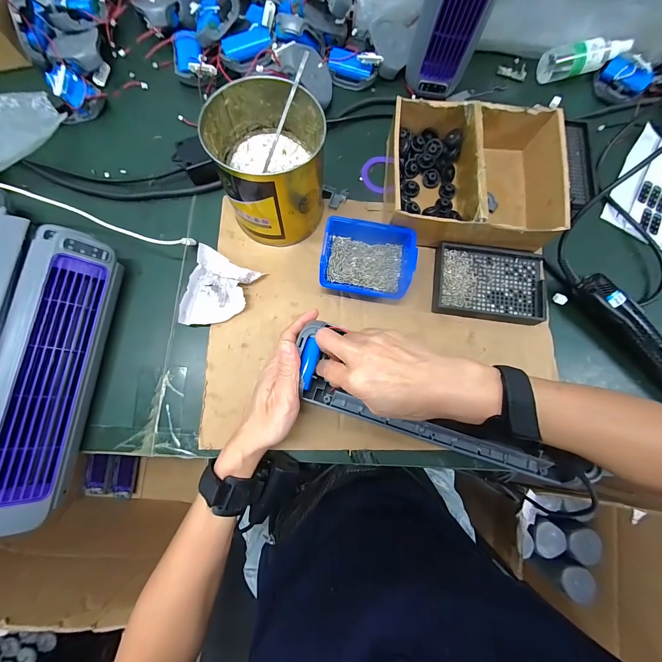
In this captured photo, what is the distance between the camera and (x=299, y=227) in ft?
1.220

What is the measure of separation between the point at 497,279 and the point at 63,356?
0.512m

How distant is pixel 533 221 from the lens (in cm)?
39.8

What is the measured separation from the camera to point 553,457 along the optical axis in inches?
12.21

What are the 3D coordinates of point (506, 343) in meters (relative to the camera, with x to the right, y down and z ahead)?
(0.227, 0.016, 0.383)

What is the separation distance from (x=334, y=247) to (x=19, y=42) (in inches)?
19.95

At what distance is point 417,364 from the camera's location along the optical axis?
9.72 inches

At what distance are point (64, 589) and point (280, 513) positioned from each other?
50.0 centimetres

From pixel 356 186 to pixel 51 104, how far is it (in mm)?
418

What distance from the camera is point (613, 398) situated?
0.226 metres

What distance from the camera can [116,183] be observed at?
1.318 ft

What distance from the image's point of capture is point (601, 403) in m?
0.229

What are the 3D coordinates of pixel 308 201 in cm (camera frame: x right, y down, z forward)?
(-2.6, -14.7, 33.4)

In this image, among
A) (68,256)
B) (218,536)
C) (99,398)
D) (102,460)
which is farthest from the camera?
(102,460)

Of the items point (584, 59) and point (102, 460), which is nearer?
point (584, 59)

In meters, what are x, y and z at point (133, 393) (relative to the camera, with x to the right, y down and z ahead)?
(-0.234, 0.074, 0.350)

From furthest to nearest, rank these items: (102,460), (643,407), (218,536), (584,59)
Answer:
(102,460), (584,59), (218,536), (643,407)

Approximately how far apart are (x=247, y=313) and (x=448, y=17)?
44.0cm

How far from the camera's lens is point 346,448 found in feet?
1.132

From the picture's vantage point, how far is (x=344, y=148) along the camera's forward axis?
43.2 centimetres

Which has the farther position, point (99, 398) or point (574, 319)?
point (574, 319)

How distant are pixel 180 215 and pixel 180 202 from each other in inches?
0.72

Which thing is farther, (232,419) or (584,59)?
(584,59)
